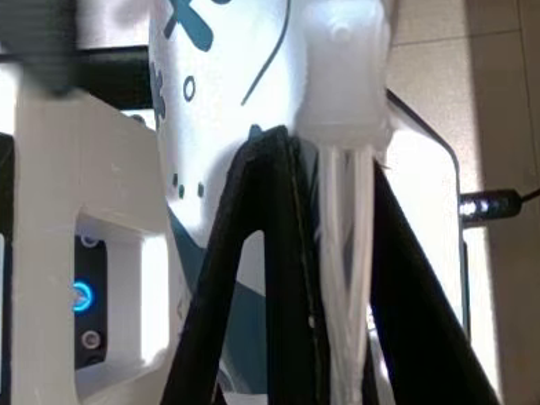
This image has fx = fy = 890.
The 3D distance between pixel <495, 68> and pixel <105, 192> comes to 73.3 cm.
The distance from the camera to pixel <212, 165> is 14.7 cm.
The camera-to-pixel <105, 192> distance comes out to 32.2 cm.
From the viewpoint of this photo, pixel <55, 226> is 26.2 cm away.
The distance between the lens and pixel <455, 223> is 73.1 cm.
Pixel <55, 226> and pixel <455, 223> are 51.5 cm apart.
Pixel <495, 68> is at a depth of 97.4 cm.
